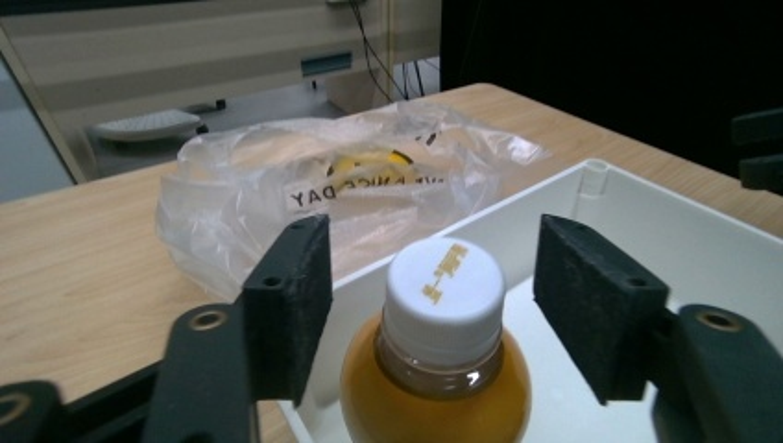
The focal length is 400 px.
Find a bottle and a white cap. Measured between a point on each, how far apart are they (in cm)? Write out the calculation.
Bottle: pixel (436, 377), depth ≈ 10.2 cm
White cap: pixel (444, 281), depth ≈ 9.8 cm
Gap across the image ≈ 2.5 cm
Depth gap = 10.2 - 9.8 = 0.4 cm
Distance = √(gap across the image² + depth gap²) = √(2.5² + 0.4²) = 2.5 cm
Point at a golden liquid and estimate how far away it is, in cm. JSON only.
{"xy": [390, 416], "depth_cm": 10.8}
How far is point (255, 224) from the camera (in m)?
0.274
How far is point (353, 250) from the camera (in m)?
0.229
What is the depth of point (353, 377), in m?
0.096
